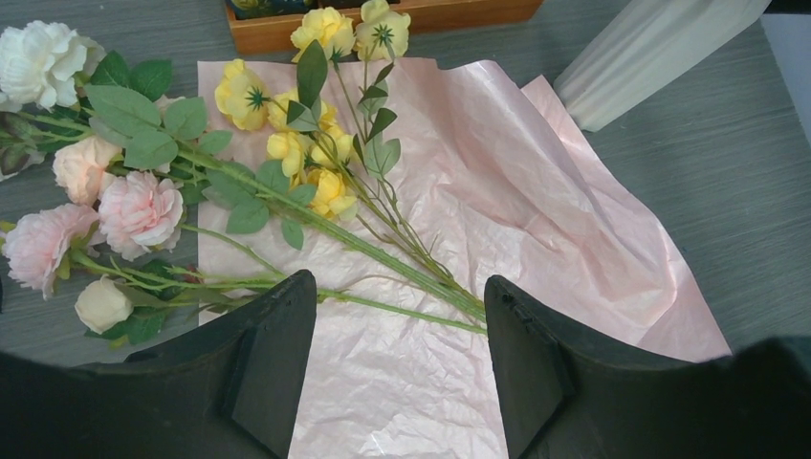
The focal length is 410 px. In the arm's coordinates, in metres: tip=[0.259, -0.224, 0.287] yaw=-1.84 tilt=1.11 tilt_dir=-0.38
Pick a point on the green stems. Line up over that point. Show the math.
Green stems: at (402, 249)
Spot straight below the gripper: (342, 311)
Gap right in the picture ≈ 0.057 m
Gap up in the picture ≈ 0.061 m
Picture right, in the arm's axes = (cos(yaw), sin(yaw)) = (cos(-1.84), sin(-1.84)) = (-0.266, -0.964)
Picture up, in the arm's axes = (-sin(yaw), cos(yaw)) = (0.964, -0.266)
Move = gap right · picture right + gap up · picture up = 0.057 · (-0.266, -0.964) + 0.061 · (0.964, -0.266) = (0.044, -0.071) m
Target = tip + move = (0.259, -0.224) + (0.044, -0.071) = (0.303, -0.295) m
Length of the move = √(0.044² + (-0.071)²) = 0.084 m
Already lined up (within 0.02 m)? 0.084 ≥ 0.02, so no
